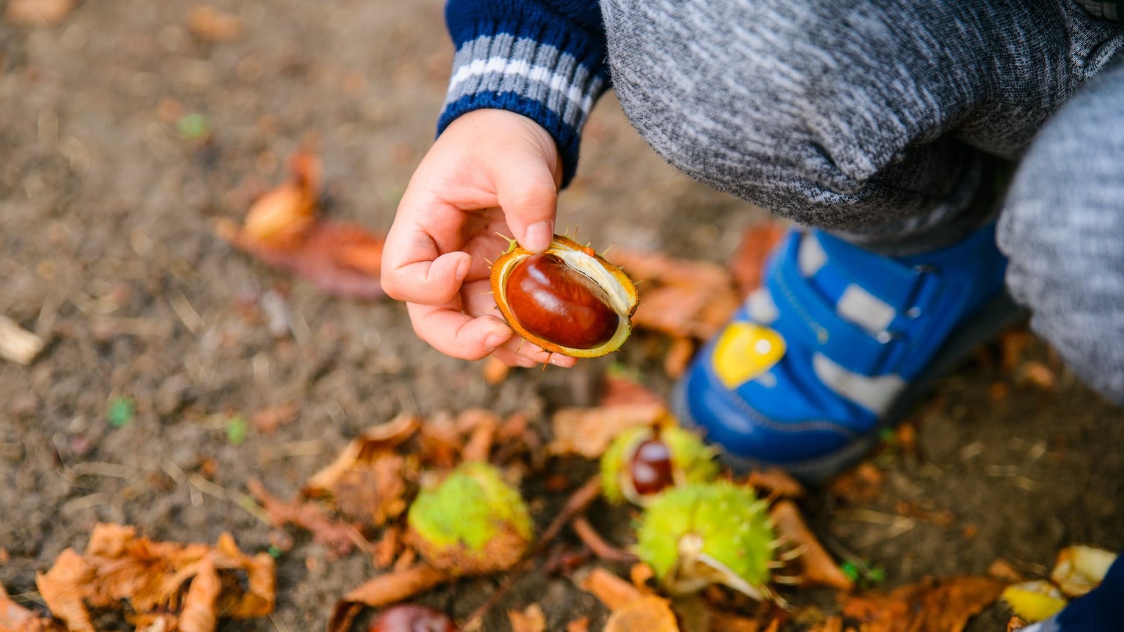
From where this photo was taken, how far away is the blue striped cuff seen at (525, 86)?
roughly 12.9 inches

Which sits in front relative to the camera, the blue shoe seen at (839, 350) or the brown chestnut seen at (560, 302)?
the brown chestnut

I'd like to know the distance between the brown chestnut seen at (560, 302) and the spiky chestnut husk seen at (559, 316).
roughly 0.2 inches

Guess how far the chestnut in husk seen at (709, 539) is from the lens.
roughly 13.6 inches

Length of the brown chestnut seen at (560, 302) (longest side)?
roughly 1.5 inches

